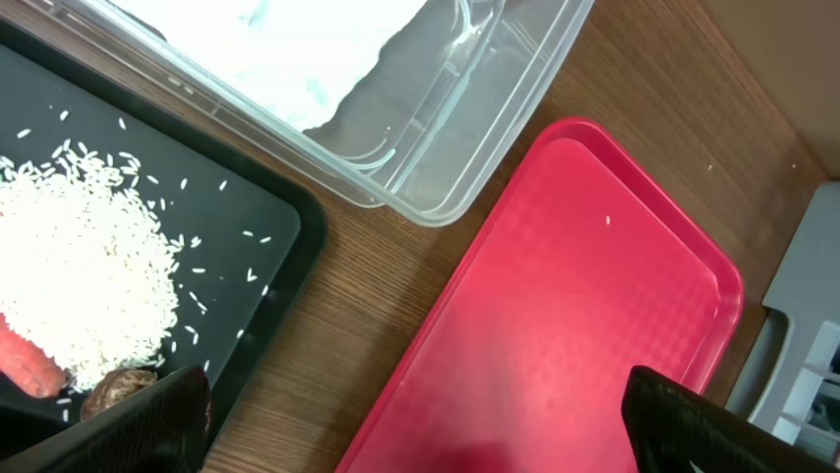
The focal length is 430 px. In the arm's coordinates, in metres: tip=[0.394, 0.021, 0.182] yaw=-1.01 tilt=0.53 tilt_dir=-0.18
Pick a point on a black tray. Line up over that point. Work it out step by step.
Black tray: at (264, 205)
Where the gripper would land: (311, 270)
Offset right in the image ≈ -0.027 m
Offset up in the image ≈ 0.040 m
Image right, in the arm's axes = (cos(yaw), sin(yaw)) = (cos(-1.01), sin(-1.01)) = (0.532, -0.847)
Image up, in the arm's axes = (-sin(yaw), cos(yaw)) = (0.847, 0.532)
Move = offset right · image right + offset up · image up = -0.027 · (0.532, -0.847) + 0.040 · (0.847, 0.532) = (0.020, 0.044) m
New position = tip + move = (0.394, 0.021) + (0.020, 0.044) = (0.414, 0.065) m
Distance to move = √(0.020² + 0.044²) = 0.048 m
Lined up before moving (within 0.02 m)? 0.048 ≥ 0.02, so no
